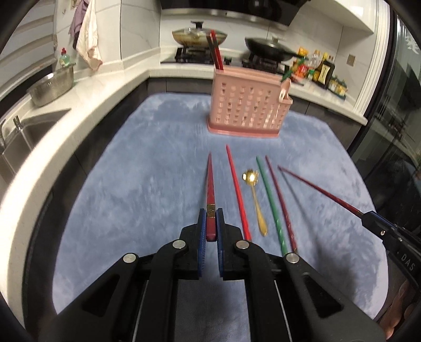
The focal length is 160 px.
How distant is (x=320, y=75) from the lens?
2.566 ft

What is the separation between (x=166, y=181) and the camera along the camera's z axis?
0.27 m

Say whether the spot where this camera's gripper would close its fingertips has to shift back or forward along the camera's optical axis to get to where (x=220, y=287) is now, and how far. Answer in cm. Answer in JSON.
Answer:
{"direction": "forward", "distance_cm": 3.5}

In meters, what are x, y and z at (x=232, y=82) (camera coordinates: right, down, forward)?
(0.041, -0.170, 0.276)

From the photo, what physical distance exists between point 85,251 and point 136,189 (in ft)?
0.46

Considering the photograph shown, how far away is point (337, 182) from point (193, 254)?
39.8 centimetres

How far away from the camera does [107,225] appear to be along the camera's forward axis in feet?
0.66

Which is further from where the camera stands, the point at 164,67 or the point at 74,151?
the point at 164,67

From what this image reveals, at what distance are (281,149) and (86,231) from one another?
431 millimetres

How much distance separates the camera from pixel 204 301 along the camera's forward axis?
0.15 meters

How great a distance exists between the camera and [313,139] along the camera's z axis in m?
0.42

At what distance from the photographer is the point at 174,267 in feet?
0.20

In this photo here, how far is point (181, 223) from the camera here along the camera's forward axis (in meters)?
0.22

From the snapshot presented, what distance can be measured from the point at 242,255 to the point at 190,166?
23.6 cm

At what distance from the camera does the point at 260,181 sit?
287 mm

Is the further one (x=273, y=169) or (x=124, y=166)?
(x=273, y=169)

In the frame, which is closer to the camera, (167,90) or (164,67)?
(164,67)

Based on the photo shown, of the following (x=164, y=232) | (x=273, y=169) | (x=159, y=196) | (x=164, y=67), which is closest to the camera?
(x=164, y=232)

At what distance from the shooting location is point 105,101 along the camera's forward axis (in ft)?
1.12

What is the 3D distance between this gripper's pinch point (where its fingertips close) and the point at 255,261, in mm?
72

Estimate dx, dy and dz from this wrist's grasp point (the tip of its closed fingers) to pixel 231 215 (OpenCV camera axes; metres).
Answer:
(0.032, 0.034, 0.107)

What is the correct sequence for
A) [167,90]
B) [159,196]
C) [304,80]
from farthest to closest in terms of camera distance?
[304,80] > [167,90] > [159,196]

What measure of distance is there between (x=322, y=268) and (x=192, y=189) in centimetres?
26.1

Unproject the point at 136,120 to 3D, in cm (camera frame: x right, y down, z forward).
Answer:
(-19.5, -13.3, 37.7)

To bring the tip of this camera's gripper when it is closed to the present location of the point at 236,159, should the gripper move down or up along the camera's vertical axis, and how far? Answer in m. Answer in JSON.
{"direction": "up", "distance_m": 0.057}

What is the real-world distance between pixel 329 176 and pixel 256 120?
0.23 meters

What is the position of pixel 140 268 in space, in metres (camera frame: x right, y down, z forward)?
(-0.033, 0.045, 0.060)
